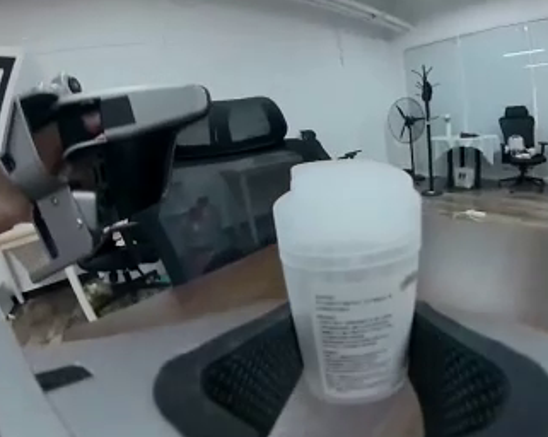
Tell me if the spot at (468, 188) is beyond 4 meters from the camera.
No.

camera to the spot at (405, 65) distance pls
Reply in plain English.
Approximately 3.47 meters.

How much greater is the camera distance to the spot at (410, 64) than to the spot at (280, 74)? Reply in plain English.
About 0.50 meters.

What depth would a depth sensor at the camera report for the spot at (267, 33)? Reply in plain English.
The camera is 2.69 meters from the spot at (267, 33).

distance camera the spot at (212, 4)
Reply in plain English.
Close to 2.35 meters.

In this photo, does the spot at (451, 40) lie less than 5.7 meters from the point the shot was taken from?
Yes.

